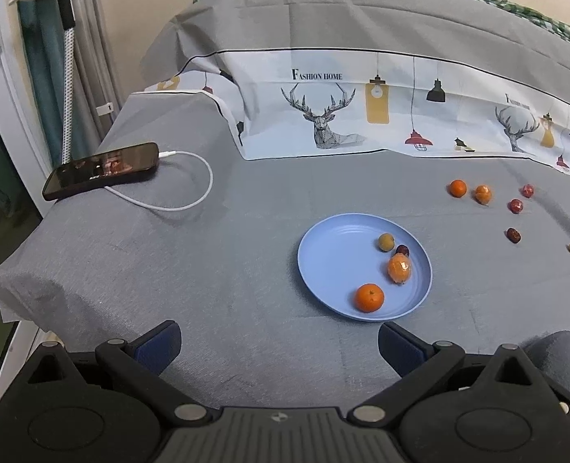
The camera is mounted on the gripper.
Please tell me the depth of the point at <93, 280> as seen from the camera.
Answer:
The camera is 24.2cm from the point at <93, 280>.
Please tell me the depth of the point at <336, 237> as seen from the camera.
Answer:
The camera is 47.4cm from the point at <336, 237>.
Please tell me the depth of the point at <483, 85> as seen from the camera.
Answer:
The camera is 63.7cm from the point at <483, 85>.
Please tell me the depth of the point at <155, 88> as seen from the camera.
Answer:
The camera is 64.5cm from the point at <155, 88>.
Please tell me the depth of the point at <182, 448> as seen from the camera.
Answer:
The camera is 4.3cm from the point at <182, 448>.
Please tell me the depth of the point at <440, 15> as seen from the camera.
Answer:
The camera is 56.8cm from the point at <440, 15>.
